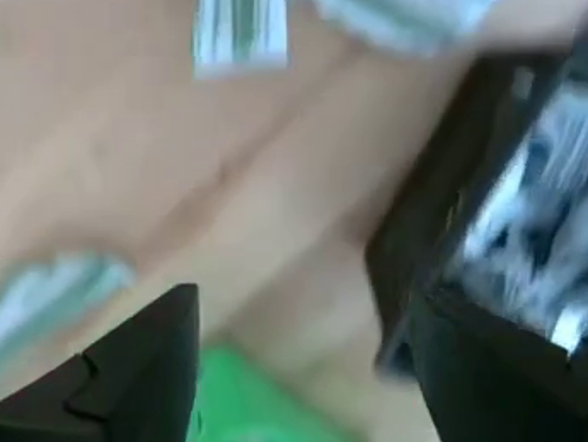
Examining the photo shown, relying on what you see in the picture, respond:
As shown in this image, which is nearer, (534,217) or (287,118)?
(287,118)

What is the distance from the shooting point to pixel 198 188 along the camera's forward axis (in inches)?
6.97

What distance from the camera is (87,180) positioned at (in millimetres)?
165

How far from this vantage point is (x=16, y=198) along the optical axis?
16.1 cm

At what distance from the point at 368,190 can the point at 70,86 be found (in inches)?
4.10

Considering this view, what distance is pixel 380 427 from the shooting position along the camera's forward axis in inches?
10.22

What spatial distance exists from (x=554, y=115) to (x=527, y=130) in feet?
0.139

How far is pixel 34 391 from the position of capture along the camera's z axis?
0.063 m

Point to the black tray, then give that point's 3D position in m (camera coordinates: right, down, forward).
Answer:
[587, 217], at (0.098, -0.001, 0.193)

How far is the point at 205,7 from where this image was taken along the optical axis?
0.145m

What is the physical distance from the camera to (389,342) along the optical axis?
165 millimetres

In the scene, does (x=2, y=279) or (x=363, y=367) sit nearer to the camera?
(x=2, y=279)

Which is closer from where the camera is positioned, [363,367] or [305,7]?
[305,7]

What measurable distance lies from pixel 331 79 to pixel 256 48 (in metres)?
0.029

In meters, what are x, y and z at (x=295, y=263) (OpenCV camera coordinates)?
(0.000, 0.015, 0.203)

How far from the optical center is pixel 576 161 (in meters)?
0.193

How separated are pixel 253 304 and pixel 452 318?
0.407 ft

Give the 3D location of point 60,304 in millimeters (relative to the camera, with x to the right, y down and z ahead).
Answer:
(-78, 28, 178)
